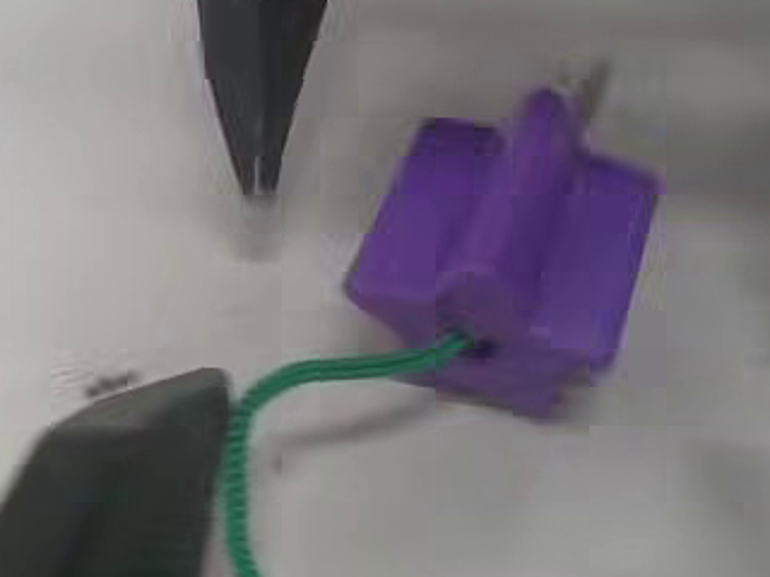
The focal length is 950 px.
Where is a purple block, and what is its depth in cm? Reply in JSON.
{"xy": [508, 236], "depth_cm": 10.1}
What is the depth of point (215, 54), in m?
0.12
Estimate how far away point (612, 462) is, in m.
0.12
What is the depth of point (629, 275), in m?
0.11
